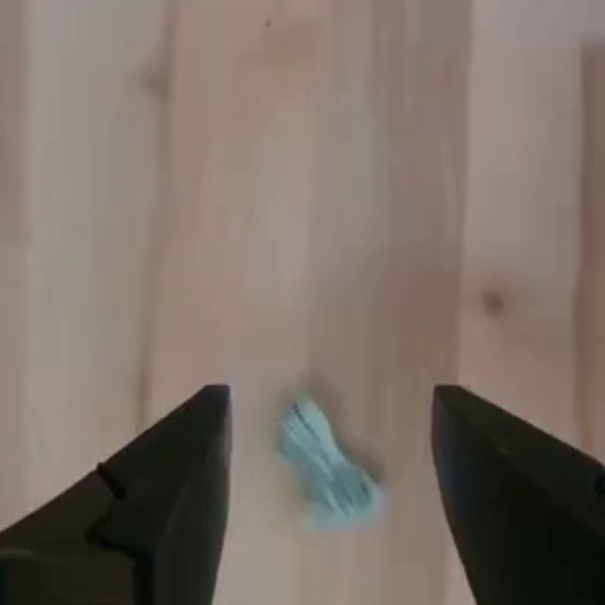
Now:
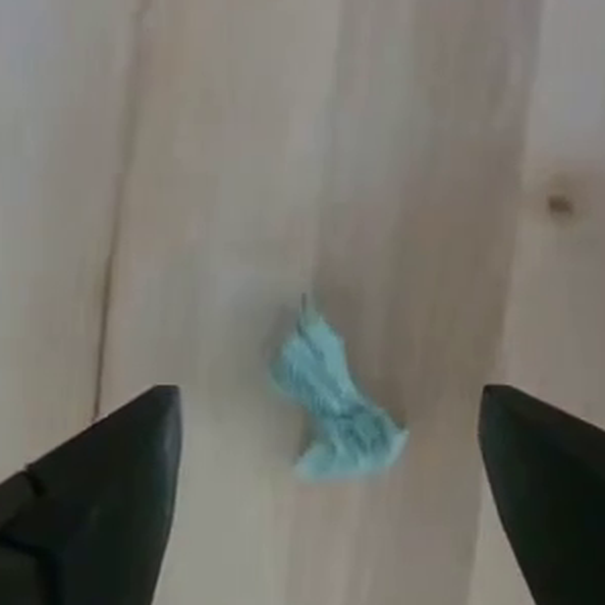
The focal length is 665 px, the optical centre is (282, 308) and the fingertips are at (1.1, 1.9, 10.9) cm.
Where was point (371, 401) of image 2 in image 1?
[355, 464]
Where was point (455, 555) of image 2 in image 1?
[428, 587]
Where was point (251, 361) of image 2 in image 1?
[259, 437]
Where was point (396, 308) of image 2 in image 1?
[369, 391]
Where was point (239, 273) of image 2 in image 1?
[246, 369]
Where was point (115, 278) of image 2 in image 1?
[149, 377]
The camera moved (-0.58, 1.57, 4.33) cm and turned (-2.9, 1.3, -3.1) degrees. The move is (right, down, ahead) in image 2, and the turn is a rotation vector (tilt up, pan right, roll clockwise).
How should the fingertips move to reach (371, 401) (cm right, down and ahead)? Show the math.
Match in image 1: (355, 464)
Lens distortion: small
Corrected for the turn = (355, 464) rotated by (2.9, -1.3, 3.1) degrees = (332, 432)
Shift in x = 332 - 371 = -39 px
Pixels from centre = 332 - 282 = 50 px
Depth = (focal length * move right - pixels from centre * move ahead) / shift = (665 * (-0.58) - 50 * 4.33) / (-39) = (-385.7 - 216.5) / (-39) = -602.2 / (-39) = 15.4 cm
Right of the camera = (x - centre x) * depth / focal length = (371 - 282) * 15.4 / 665 = 2.1 cm
Down from the camera = (y - centre y) * depth / focal length = (401 - 308) * 15.4 / 665 = 2.2 cm
Offset = (right, down, depth) - fingertips = (2.1, 2.2, 15.4) - (1.1, 1.9, 10.9) = (1.0, 0.3, 4.5) cm
Between the fingers? no
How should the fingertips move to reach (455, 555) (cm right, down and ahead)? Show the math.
Match in image 1: (428, 587)
Lens distortion: small
Corrected for the turn = (428, 587) rotated by (2.9, -1.3, 3.1) degrees = (396, 554)
Shift in x = 396 - 455 = -59 px
Pixels from centre = 396 - 282 = 114 px
Depth = (focal length * move right - pixels from centre * move ahead) / shift = (665 * (-0.58) - 114 * 4.33) / (-59) = (-385.7 - 493.62) / (-59) = -879.32 / (-59) = 14.9 cm
Right of the camera = (x - centre x) * depth / focal length = (455 - 282) * 14.9 / 665 = 3.9 cm
Down from the camera = (y - centre y) * depth / focal length = (555 - 308) * 14.9 / 665 = 5.5 cm
Offset = (right, down, depth) - fingertips = (3.9, 5.5, 14.9) - (1.1, 1.9, 10.9) = (2.8, 3.6, 4.0) cm
Between the fingers? no
